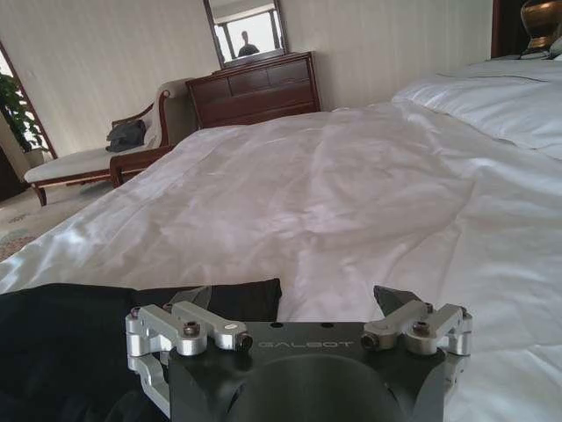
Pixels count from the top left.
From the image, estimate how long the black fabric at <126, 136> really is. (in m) about 0.4 m
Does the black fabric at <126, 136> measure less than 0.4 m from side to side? yes
